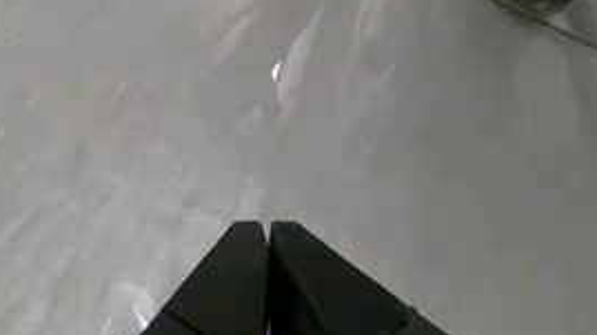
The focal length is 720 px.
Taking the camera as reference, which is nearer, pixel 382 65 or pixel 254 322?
pixel 254 322

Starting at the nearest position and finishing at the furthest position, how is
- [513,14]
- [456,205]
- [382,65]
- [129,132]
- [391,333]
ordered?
[391,333] < [129,132] < [456,205] < [382,65] < [513,14]

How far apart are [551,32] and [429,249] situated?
18.6cm

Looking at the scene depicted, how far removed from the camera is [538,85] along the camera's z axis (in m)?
0.40

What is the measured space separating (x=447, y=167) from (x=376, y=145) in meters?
0.04

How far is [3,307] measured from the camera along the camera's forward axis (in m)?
0.23

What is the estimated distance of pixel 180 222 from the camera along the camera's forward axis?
0.27 metres

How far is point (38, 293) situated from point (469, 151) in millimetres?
208

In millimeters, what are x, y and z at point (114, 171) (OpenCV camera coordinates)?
(-72, 2, 275)

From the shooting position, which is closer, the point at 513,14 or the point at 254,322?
the point at 254,322

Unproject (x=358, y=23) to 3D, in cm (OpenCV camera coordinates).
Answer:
(3.0, -7.5, 37.4)

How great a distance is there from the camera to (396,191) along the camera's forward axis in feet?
1.06

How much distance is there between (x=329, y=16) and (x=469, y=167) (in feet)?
0.34

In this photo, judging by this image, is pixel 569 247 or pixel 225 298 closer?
pixel 225 298

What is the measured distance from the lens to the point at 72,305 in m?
0.24

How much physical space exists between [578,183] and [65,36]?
252 mm

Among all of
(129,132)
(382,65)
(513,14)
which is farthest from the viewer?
(513,14)

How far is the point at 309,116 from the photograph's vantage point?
32.7 centimetres

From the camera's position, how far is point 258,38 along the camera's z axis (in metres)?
0.34

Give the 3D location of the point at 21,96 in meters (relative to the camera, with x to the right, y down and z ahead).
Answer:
(-0.112, -0.029, 0.277)

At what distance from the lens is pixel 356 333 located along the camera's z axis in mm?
72

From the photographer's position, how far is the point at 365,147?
1.080 feet

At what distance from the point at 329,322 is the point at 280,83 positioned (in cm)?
26.4
